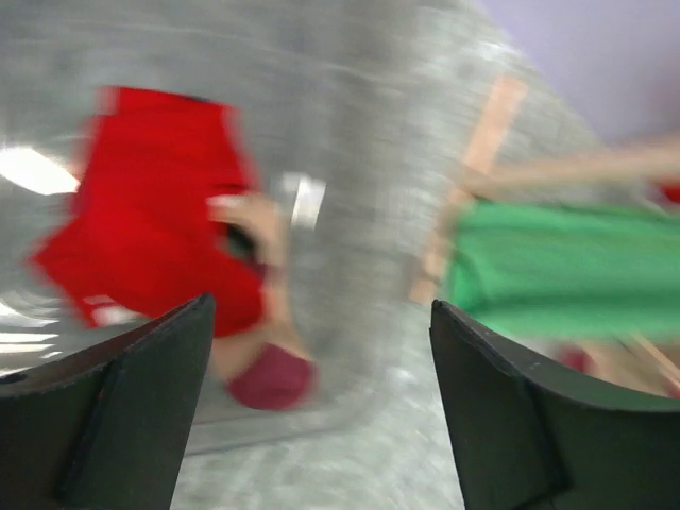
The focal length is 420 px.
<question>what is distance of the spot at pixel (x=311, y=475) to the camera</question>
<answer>37.7 cm</answer>
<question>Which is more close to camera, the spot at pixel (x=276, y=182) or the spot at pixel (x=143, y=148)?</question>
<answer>the spot at pixel (x=143, y=148)</answer>
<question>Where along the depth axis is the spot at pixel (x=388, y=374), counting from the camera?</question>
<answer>41.7 cm</answer>
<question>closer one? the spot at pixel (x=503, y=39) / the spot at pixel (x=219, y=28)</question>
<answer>the spot at pixel (x=219, y=28)</answer>
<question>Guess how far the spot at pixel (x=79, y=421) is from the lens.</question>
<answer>7.3 cm</answer>
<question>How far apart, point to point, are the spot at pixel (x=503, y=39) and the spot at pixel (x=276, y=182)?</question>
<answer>33.8 cm</answer>
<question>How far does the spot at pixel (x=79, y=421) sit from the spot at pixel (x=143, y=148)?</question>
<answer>22.4 cm</answer>
